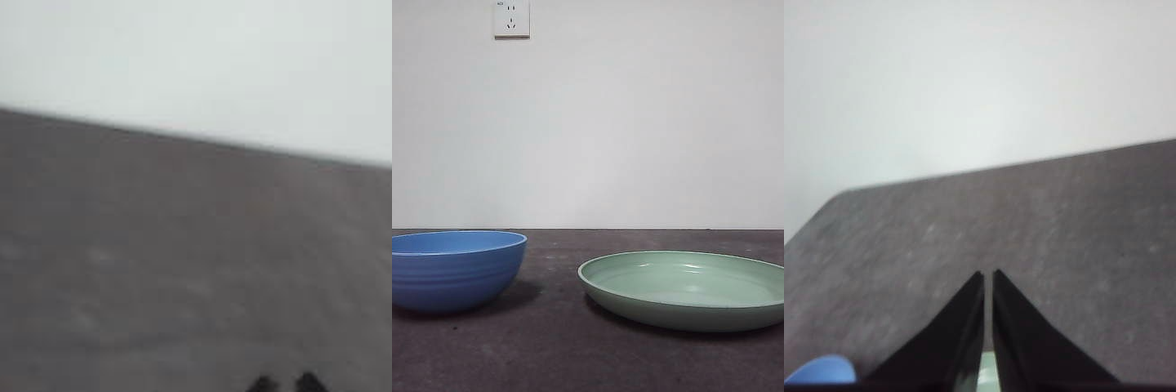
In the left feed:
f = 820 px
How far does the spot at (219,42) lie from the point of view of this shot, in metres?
Roughly 0.750 m

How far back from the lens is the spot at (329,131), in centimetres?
Roughly 83.7 cm

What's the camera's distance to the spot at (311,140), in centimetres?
Roughly 84.0 cm

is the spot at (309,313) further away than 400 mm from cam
Yes

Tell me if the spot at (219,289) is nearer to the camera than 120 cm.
Yes

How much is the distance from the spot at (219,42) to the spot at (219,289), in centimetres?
Roughly 24.0 cm

